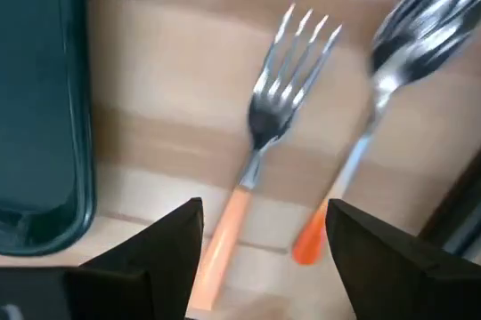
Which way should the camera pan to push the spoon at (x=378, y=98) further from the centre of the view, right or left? left
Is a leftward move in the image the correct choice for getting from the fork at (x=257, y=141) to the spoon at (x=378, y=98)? no
